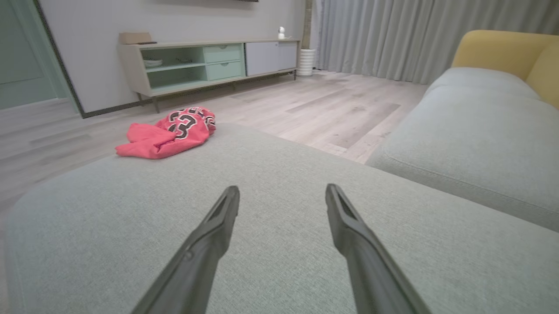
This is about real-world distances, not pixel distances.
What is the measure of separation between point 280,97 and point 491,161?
6.659ft

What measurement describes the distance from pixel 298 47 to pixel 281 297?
316.3 centimetres

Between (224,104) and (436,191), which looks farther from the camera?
(224,104)

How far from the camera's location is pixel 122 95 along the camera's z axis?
1.85 meters

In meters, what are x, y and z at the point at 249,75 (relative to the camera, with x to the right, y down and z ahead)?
(-0.331, -1.085, 2.345)

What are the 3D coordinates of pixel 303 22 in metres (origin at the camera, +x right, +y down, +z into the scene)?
(0.350, -2.226, 3.105)

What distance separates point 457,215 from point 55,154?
181.8 cm

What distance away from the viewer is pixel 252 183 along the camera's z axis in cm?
33.2

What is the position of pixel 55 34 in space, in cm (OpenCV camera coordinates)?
(-155.5, -97.6, 138.2)

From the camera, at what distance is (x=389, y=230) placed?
0.821 feet

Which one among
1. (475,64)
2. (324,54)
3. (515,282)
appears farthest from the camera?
(324,54)

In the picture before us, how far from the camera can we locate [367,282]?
0.06 meters

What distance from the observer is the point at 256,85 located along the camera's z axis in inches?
105.83

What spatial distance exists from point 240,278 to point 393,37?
3.81m

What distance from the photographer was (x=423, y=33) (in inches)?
108.06

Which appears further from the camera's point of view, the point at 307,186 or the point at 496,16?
the point at 496,16

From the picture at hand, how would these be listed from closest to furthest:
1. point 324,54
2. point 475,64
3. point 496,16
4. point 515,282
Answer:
1. point 515,282
2. point 475,64
3. point 496,16
4. point 324,54

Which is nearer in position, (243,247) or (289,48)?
(243,247)

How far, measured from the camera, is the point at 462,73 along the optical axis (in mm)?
1523

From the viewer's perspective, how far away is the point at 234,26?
7.765 ft

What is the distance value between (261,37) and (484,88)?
2457 mm

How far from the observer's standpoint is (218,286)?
203mm

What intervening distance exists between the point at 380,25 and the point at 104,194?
3.86 meters
